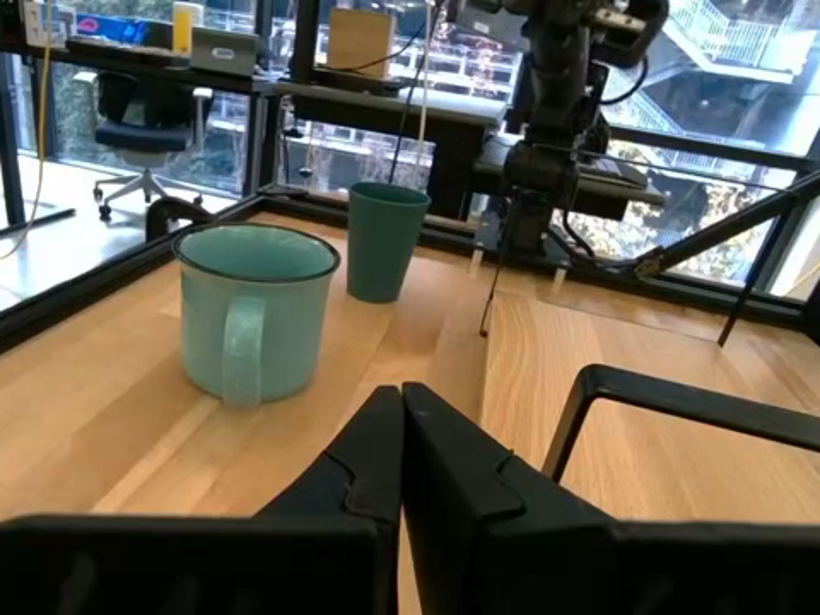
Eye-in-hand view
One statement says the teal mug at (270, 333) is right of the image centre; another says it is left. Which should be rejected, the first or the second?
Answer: The first.
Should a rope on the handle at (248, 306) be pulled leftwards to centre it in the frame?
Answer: No.
